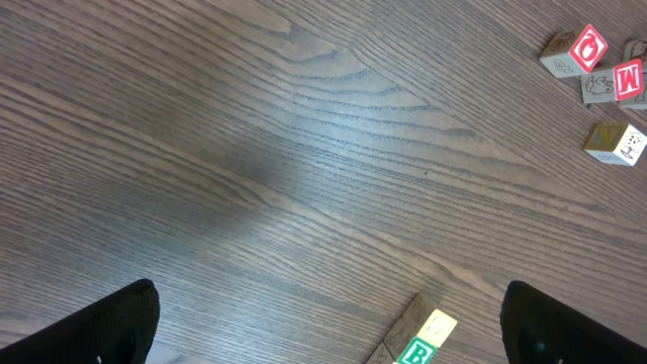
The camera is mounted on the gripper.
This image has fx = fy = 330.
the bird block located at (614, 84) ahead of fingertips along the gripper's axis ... 0.227 m
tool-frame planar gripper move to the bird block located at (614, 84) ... right by 0.256 m, up by 0.024 m
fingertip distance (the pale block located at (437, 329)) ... 0.243 m
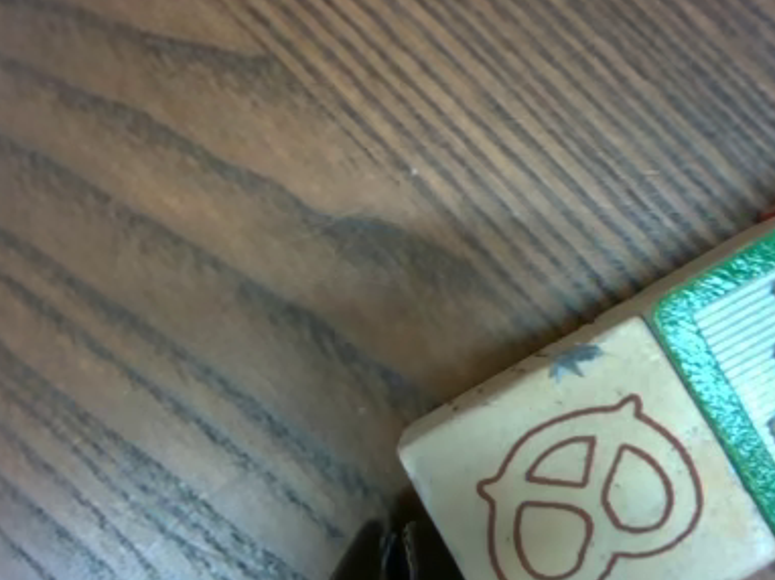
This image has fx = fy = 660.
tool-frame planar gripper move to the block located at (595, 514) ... right by 0.022 m, up by 0.023 m
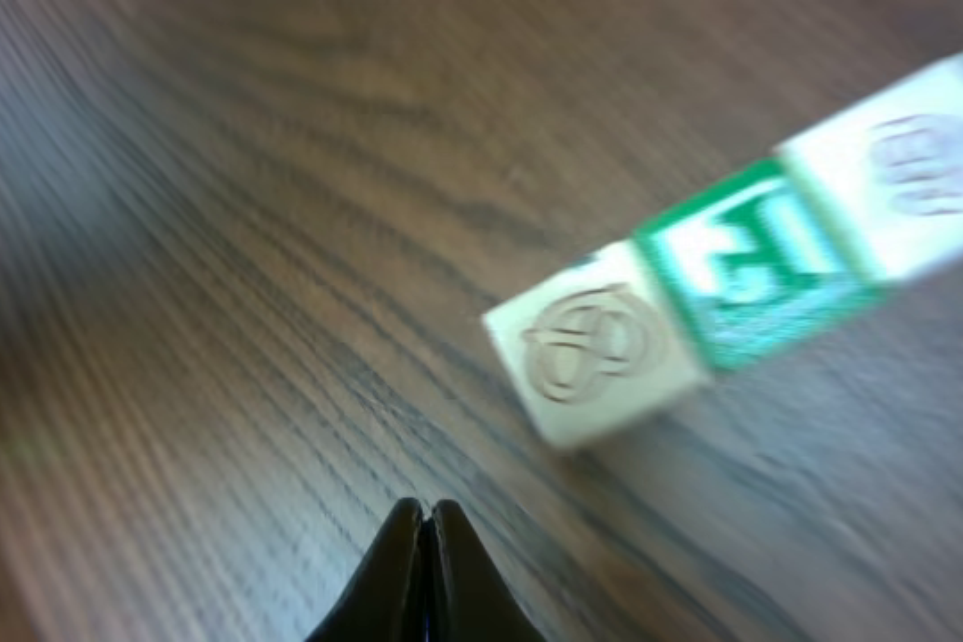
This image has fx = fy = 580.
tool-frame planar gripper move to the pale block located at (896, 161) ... right by 0.077 m, up by 0.055 m
